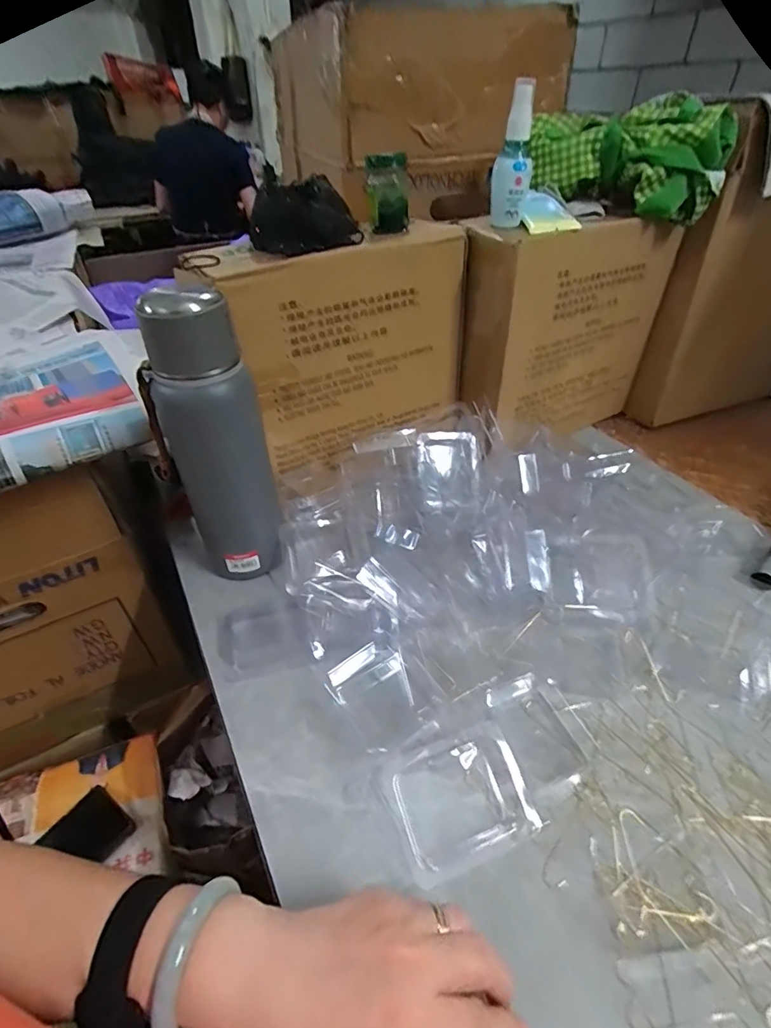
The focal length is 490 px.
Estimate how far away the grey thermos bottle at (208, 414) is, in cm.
45.0
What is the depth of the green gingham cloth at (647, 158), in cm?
56.7
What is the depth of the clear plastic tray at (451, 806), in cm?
34.6
